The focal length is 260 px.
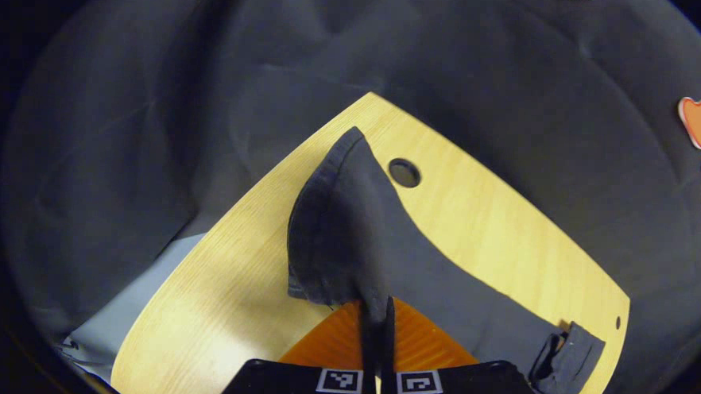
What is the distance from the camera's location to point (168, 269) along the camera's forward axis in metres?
0.78

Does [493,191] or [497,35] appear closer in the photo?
[497,35]

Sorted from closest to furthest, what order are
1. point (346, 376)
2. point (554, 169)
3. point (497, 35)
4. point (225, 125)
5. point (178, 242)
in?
point (346, 376) → point (497, 35) → point (554, 169) → point (225, 125) → point (178, 242)

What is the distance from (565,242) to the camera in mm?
439

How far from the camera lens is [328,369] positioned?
0.221ft

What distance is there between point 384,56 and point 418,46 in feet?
0.23

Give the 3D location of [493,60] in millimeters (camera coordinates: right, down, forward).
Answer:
(223, -252, 306)

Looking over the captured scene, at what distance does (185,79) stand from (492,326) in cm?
69.5

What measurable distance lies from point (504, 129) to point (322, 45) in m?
0.40

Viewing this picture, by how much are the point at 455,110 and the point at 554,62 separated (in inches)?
8.69

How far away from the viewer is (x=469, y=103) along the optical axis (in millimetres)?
395

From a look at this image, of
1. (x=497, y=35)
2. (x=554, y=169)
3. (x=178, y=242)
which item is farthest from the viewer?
(x=178, y=242)

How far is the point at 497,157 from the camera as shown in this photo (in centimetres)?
44.4

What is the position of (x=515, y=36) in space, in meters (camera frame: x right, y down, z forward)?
(0.241, -0.281, 0.251)

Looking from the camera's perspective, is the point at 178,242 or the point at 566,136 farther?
the point at 178,242

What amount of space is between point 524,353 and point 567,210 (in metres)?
0.37

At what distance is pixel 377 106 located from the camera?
1.525 ft

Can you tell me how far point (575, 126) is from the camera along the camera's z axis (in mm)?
289

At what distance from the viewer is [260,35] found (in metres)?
0.41

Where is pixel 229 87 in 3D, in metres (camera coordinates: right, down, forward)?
(-0.288, -0.283, 0.493)

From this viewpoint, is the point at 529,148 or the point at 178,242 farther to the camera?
the point at 178,242

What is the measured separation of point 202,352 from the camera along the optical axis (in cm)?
15.9

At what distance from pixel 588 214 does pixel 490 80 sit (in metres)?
0.40
